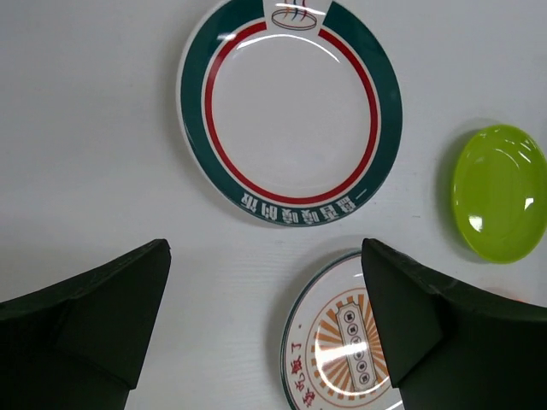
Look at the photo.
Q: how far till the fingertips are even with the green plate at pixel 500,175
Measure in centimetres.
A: 18.1 centimetres
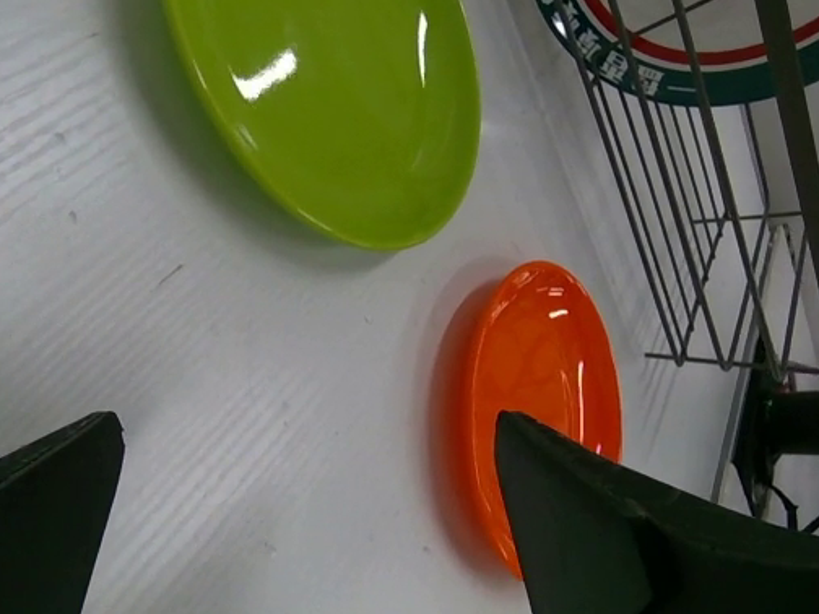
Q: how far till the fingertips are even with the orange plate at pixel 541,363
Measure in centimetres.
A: 11.4 centimetres
